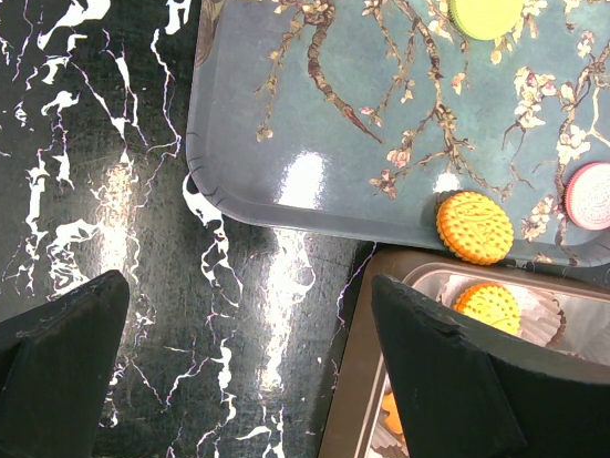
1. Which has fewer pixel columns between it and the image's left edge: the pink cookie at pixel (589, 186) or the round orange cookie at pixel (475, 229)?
The round orange cookie.
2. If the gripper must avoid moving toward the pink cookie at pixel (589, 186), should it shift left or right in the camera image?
Left.
